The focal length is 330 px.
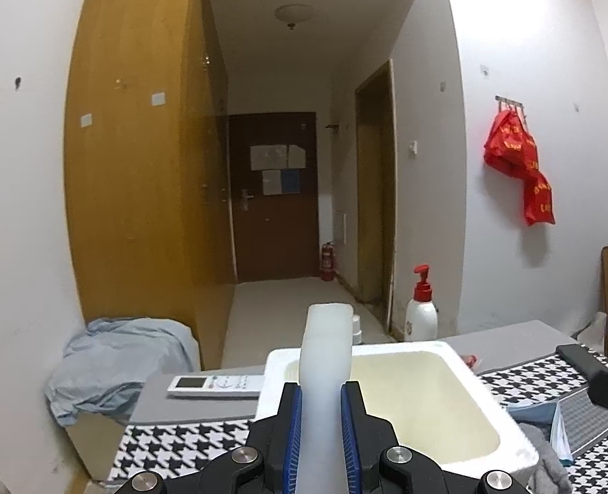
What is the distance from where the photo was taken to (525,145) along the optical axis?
1.266 meters

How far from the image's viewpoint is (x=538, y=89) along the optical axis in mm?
1364

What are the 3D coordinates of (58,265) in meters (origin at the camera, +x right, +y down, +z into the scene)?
(-1.076, 0.024, 1.148)

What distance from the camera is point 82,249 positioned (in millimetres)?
1282

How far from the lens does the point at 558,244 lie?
5.014ft

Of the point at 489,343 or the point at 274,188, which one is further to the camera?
the point at 274,188

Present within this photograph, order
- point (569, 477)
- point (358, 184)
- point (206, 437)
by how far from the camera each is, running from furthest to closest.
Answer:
point (358, 184)
point (206, 437)
point (569, 477)

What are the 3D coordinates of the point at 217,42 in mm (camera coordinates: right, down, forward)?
(-775, -1880, 2479)

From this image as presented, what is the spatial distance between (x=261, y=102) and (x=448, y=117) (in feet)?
9.071

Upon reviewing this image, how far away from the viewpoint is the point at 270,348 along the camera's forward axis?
223.3cm

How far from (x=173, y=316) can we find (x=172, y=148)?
0.750 m

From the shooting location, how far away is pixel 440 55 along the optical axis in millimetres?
1450

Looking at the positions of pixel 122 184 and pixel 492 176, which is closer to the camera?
pixel 122 184

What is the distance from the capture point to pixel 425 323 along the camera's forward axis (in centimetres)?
43.7

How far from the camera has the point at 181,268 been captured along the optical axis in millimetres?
1373

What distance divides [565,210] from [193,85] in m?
2.200

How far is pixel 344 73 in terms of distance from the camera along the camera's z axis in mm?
3138

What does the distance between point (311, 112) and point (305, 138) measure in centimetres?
34.9

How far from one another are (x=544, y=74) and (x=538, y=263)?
115.9cm

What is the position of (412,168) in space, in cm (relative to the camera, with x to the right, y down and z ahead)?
(65.7, -50.3, 193.1)

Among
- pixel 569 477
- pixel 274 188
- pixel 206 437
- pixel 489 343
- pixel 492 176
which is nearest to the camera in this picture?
pixel 569 477

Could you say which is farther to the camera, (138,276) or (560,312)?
(560,312)

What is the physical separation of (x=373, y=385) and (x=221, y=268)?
97.83 inches
